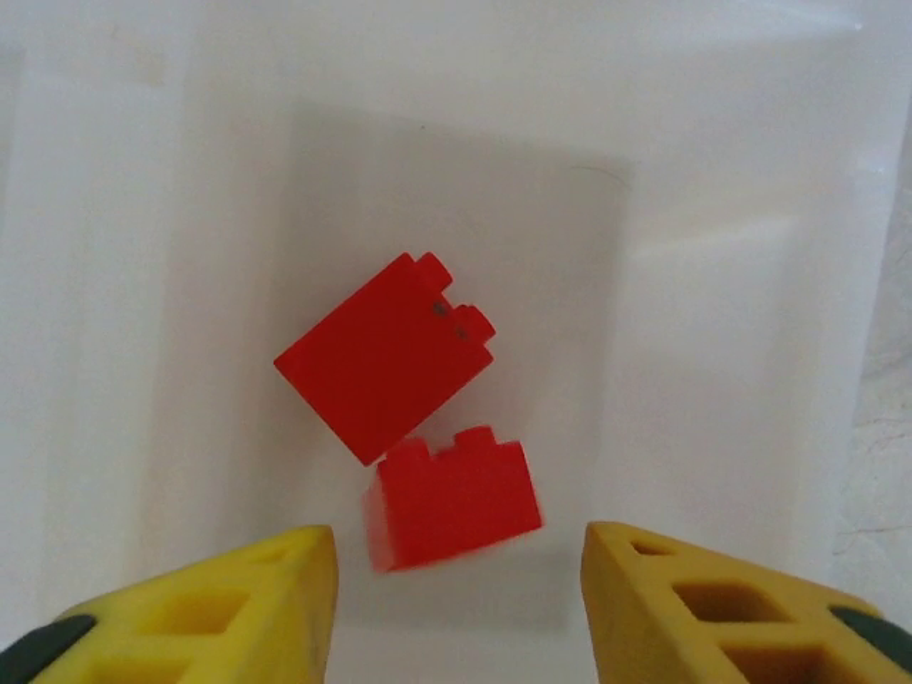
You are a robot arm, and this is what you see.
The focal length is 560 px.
The width of the red lego @ (394, 352) is 0.04 m.
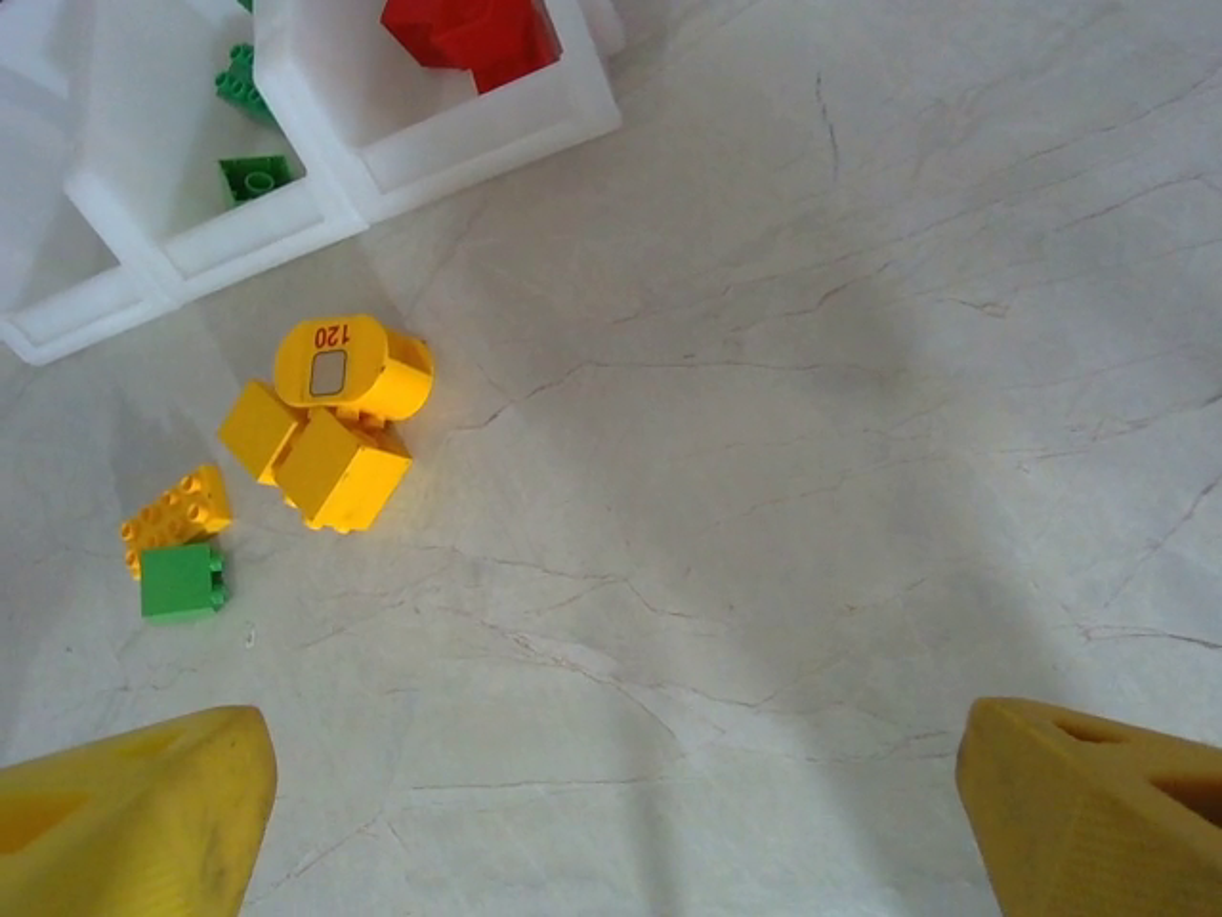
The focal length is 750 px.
The width of the yellow brick @ (340, 472) is 0.04 m.
